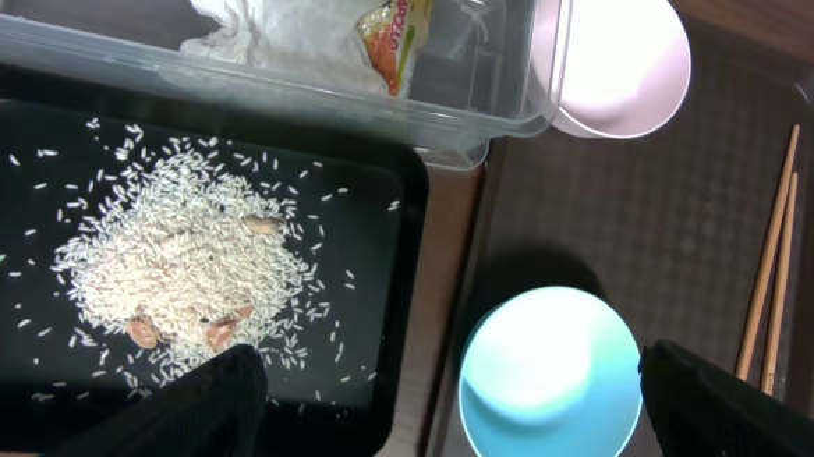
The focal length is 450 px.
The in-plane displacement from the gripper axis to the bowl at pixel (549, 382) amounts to 0.07 m to the right and 0.18 m down.
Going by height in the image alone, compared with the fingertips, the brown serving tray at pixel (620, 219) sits higher.
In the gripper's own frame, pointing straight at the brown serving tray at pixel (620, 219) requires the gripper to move down.
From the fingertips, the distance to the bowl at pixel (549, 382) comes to 0.25 m.
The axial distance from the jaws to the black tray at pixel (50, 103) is 0.19 m.
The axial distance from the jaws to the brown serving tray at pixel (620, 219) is 0.24 m.
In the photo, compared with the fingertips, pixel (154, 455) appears lower.
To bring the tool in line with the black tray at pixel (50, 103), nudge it left.
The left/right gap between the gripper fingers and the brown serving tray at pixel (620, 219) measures 0.13 m to the right.
